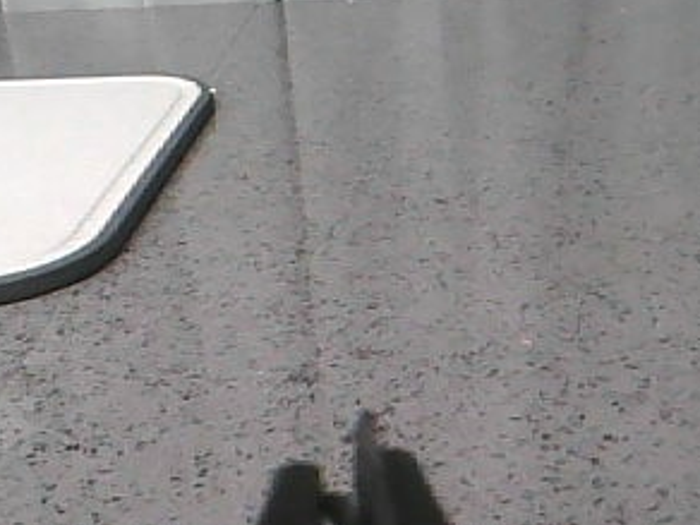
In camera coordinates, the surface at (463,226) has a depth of 42cm.
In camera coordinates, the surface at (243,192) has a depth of 46cm.
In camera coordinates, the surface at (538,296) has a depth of 37cm.
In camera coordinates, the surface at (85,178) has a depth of 47cm.
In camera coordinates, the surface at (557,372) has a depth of 33cm.
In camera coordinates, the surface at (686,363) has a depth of 33cm.
